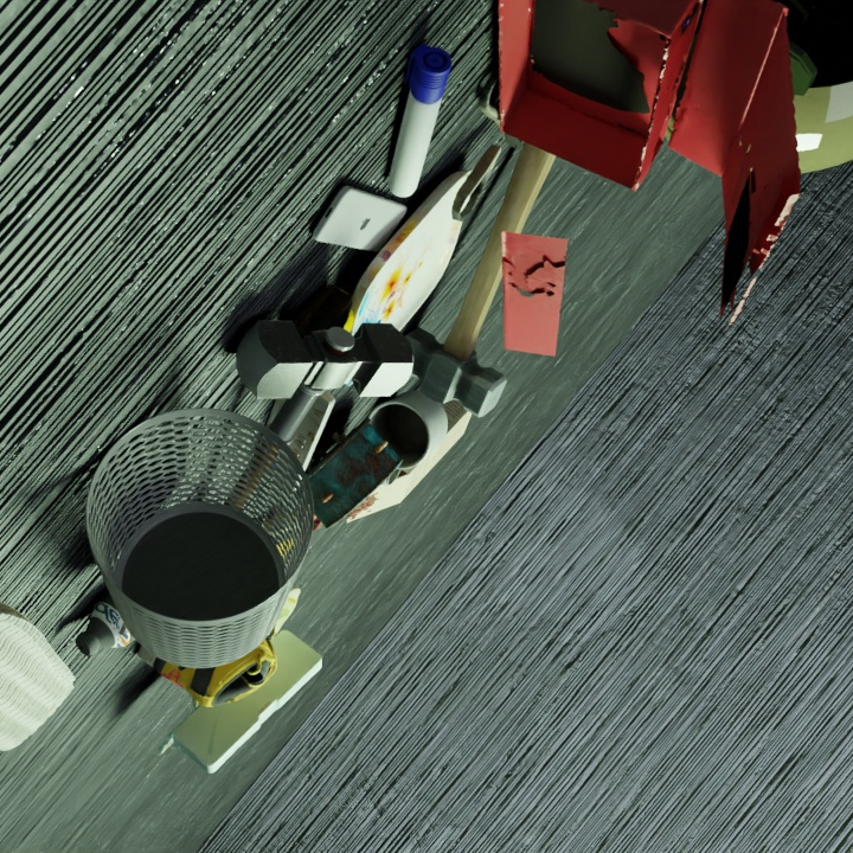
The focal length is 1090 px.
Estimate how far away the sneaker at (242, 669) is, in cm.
119.5
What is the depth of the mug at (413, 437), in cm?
131.8
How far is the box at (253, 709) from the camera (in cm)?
129.4
